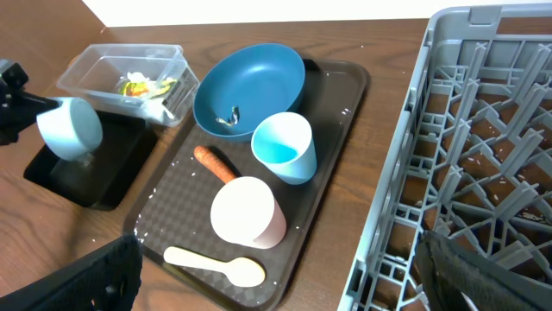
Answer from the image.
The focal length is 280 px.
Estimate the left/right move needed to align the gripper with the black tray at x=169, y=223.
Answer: From here, 0.165 m left.
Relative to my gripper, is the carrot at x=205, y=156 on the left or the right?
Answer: For the carrot at x=205, y=156, it's left.
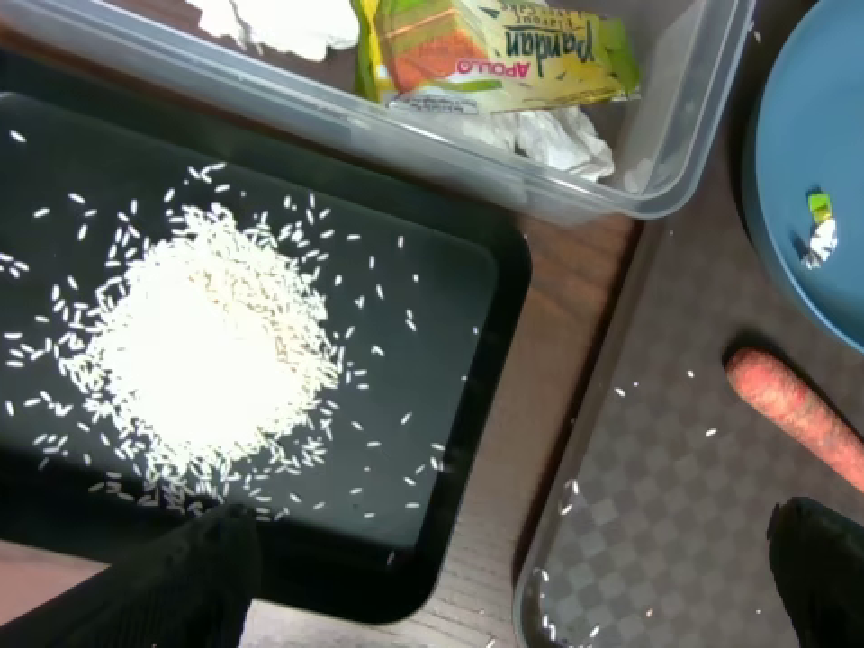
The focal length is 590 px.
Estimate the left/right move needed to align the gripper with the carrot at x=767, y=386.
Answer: From here, 0.128 m right.
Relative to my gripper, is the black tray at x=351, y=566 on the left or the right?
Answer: For the black tray at x=351, y=566, it's left.
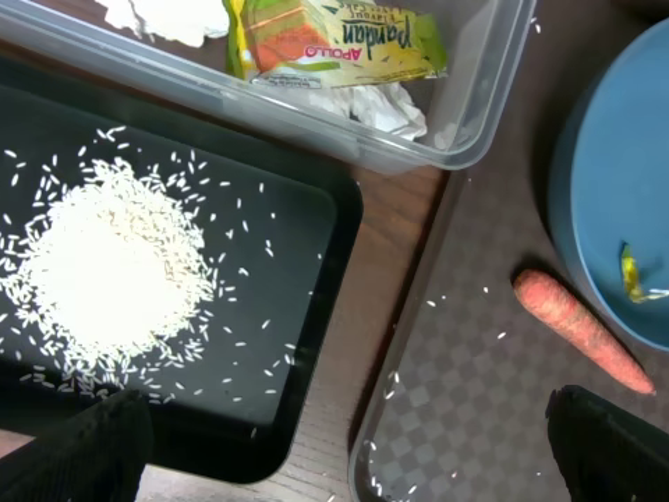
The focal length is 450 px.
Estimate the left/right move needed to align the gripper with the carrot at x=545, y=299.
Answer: From here, 0.128 m right.
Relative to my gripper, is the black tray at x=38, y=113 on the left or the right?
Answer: For the black tray at x=38, y=113, it's left.
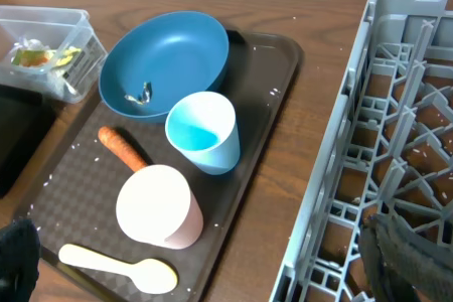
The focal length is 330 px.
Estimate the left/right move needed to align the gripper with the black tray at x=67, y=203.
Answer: From here, 0.175 m left.
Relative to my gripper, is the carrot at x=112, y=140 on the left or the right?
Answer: For the carrot at x=112, y=140, it's left.
